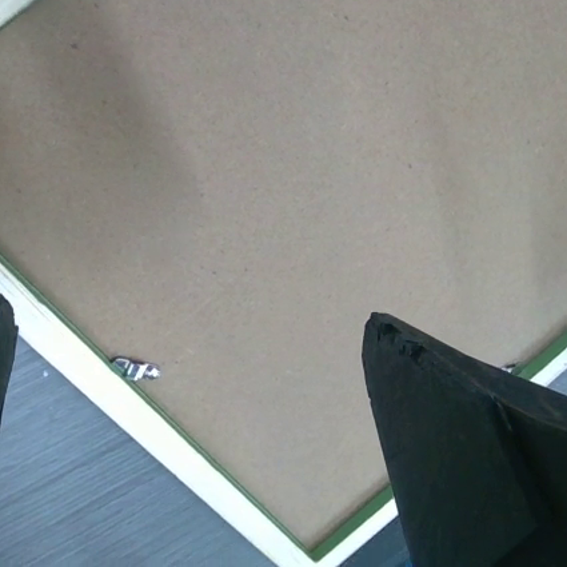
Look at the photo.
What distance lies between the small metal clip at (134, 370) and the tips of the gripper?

0.108 m.

